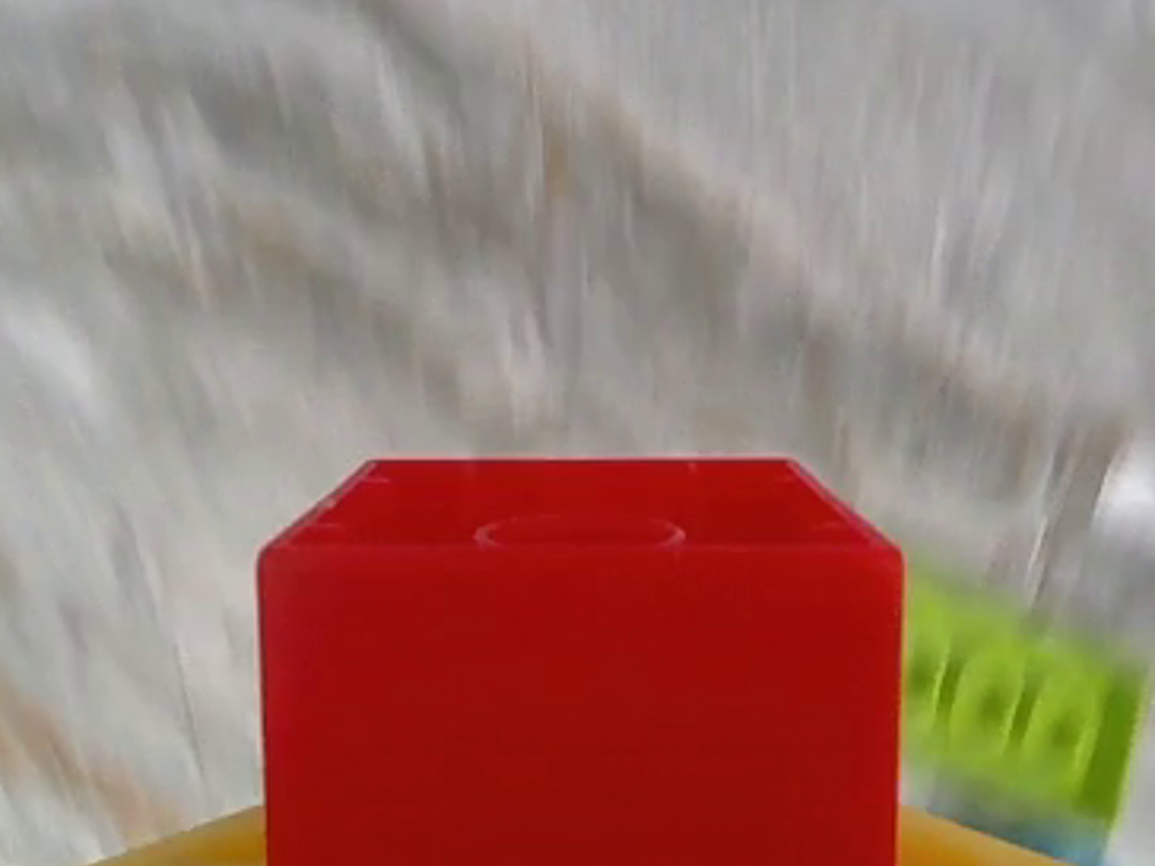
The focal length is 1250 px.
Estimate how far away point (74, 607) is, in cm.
17.8
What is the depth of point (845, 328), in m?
0.227
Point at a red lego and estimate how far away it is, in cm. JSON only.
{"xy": [585, 699], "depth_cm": 5.9}
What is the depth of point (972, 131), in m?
0.243
